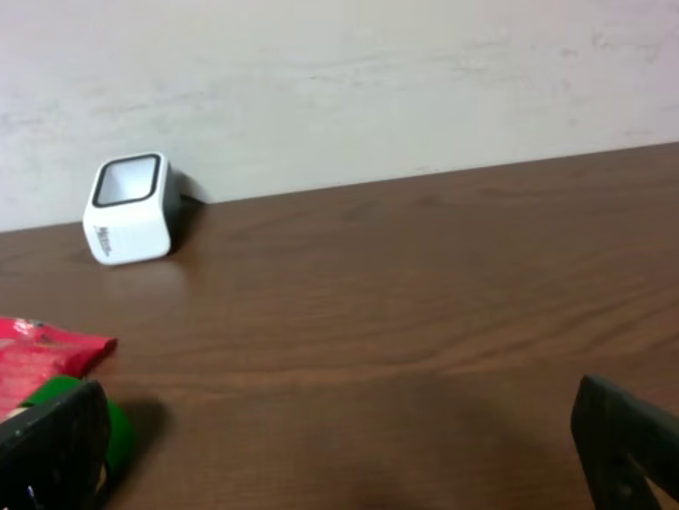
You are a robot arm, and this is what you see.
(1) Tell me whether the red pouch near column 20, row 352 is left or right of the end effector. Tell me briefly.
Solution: Hmm, left.
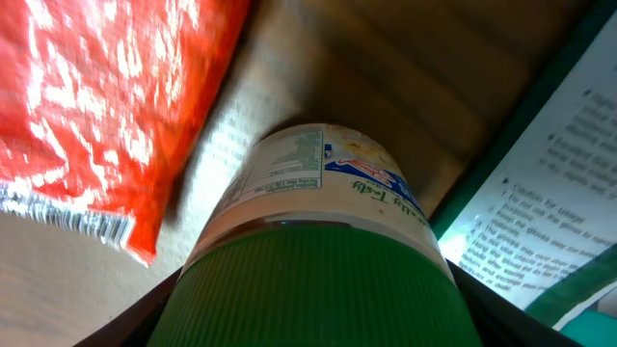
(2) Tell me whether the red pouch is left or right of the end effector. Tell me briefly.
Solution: Hmm, left.
